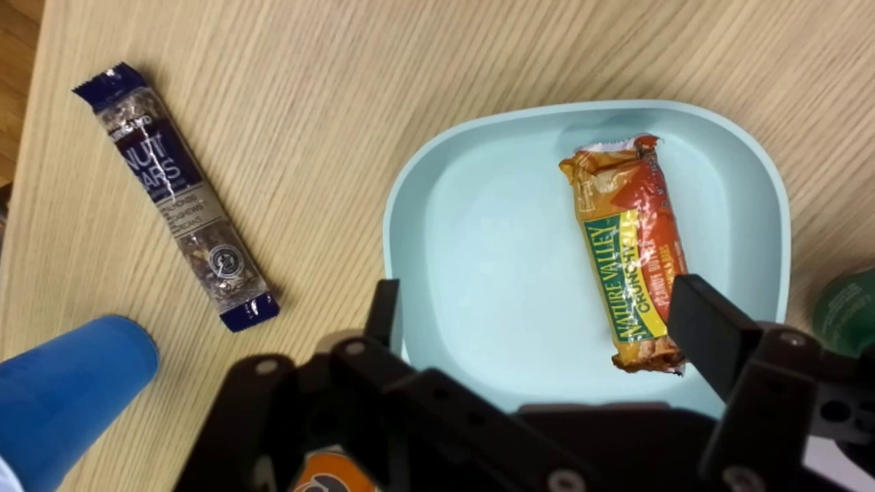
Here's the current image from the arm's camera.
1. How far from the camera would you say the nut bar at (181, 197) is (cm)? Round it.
29 cm
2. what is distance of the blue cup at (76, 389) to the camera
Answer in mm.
293 mm
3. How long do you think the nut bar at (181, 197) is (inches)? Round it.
7 in
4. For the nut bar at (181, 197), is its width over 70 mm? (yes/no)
no
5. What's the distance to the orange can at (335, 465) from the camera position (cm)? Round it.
34 cm
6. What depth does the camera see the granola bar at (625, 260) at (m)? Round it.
0.24 m
